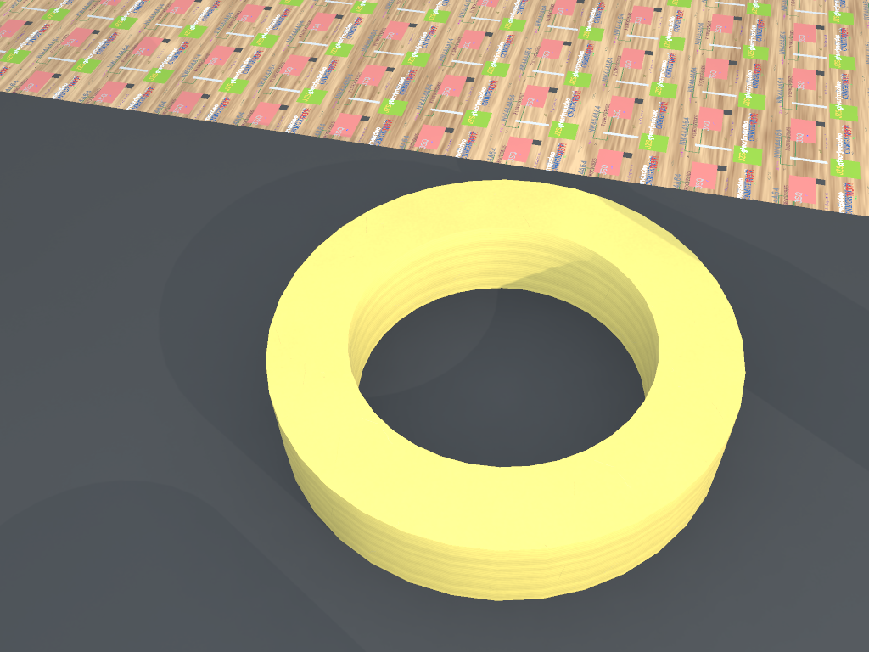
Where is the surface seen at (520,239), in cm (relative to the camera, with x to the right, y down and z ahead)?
(2.4, -2.4, 25.4)

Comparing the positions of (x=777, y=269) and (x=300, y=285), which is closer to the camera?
(x=300, y=285)

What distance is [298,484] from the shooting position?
229mm

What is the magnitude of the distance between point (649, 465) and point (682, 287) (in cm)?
5.5

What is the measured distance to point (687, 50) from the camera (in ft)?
5.619

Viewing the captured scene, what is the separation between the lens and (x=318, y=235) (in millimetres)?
287

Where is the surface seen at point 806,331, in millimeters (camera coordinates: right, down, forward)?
(103, 2, 256)

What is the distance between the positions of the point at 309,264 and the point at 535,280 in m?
0.065

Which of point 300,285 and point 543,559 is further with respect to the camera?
point 300,285

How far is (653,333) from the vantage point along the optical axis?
23.1 cm

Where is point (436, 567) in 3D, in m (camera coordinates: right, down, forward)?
(0.000, 0.052, 0.201)

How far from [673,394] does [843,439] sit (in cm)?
5.3

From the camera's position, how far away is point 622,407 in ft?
0.791

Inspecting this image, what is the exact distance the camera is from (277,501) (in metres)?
0.226

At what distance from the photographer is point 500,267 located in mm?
264

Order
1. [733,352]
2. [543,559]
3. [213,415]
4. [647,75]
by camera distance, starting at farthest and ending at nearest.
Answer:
1. [647,75]
2. [213,415]
3. [733,352]
4. [543,559]

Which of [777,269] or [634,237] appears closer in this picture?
[634,237]

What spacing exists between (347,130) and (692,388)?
1.436 metres

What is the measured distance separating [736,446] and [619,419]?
2.9cm

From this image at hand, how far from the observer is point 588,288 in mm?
256

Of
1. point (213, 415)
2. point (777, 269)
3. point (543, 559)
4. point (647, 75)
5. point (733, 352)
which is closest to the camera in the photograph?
point (543, 559)

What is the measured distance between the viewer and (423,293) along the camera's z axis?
26.3cm

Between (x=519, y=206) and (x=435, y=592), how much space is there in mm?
108
